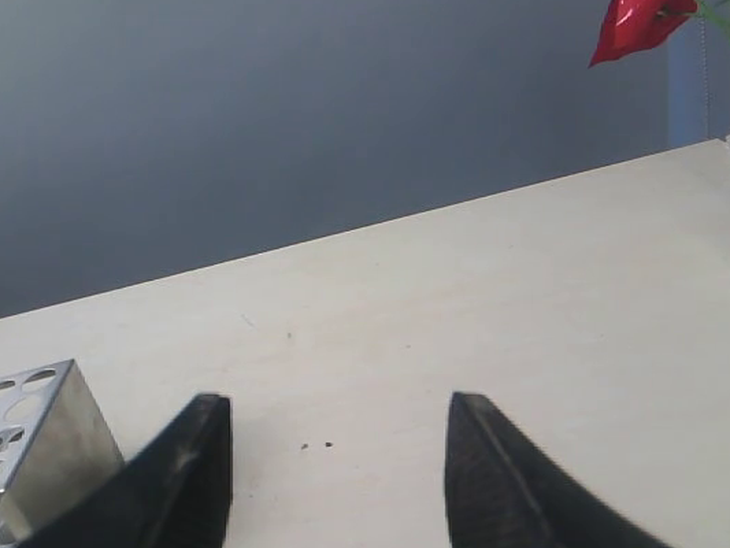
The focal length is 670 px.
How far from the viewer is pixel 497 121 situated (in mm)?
929

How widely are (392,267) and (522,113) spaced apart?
0.429 m

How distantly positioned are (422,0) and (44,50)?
476 mm

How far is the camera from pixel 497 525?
3.59 inches

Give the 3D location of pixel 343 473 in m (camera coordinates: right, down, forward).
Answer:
(-0.013, 0.118, 0.402)

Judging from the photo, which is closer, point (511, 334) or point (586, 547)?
point (586, 547)

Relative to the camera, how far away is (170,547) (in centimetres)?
8.0

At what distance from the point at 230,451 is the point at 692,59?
3.204 feet

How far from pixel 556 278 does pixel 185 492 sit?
1.570ft

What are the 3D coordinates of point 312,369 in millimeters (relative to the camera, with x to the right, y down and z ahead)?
(-39, 70, 500)

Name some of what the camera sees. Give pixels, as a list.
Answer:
- red bract (640, 7)

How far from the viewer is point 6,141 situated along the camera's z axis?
0.879 m

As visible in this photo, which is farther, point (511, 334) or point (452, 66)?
point (452, 66)

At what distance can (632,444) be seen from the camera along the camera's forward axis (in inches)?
14.77

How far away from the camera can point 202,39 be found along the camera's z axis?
2.754 feet

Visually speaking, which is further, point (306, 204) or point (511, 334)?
point (306, 204)

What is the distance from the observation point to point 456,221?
663 mm

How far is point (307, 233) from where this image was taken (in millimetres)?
980
